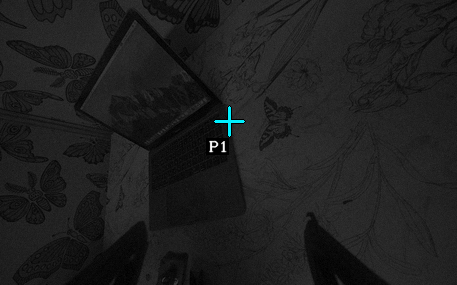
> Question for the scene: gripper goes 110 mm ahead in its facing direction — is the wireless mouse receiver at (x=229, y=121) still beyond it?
Yes
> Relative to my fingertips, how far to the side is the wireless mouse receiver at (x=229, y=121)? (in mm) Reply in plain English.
In the left-right direction, the wireless mouse receiver at (x=229, y=121) is displaced from the claw by 7 mm to the right.
